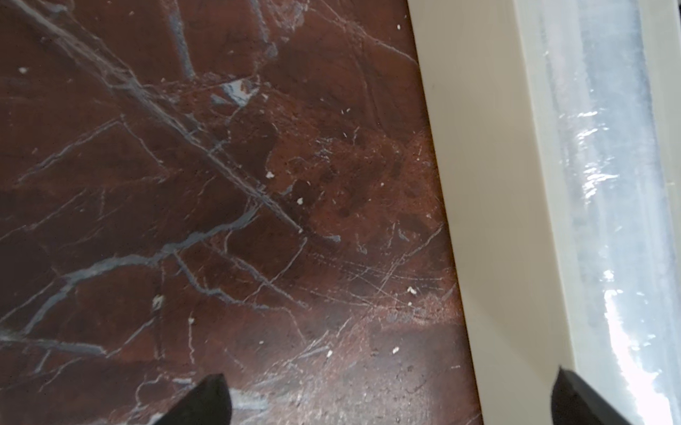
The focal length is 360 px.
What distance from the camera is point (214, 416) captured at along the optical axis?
0.097m

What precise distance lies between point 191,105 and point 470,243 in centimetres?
12.6

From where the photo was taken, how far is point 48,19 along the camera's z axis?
13.2cm

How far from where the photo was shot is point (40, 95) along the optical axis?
13.3 centimetres

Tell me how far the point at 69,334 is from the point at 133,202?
1.77 inches

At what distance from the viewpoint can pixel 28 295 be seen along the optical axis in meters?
0.134

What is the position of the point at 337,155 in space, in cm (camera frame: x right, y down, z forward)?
(0.0, -2.4, 15.7)

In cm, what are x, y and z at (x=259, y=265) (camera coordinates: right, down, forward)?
(-3.1, 1.9, 15.1)

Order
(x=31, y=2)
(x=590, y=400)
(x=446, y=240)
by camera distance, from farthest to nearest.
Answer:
(x=446, y=240)
(x=31, y=2)
(x=590, y=400)

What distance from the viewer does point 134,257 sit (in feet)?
0.463

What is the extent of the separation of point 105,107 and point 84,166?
21 mm

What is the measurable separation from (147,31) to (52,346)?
0.349 feet

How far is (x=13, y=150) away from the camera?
13.2cm

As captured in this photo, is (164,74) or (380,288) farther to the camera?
(380,288)

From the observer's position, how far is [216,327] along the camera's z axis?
0.148 m

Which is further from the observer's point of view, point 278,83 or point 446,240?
point 446,240

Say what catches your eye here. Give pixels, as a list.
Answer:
- open cream dispenser tray (466, 119)
- translucent whitish plastic wrap roll (599, 119)

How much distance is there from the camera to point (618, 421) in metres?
0.070
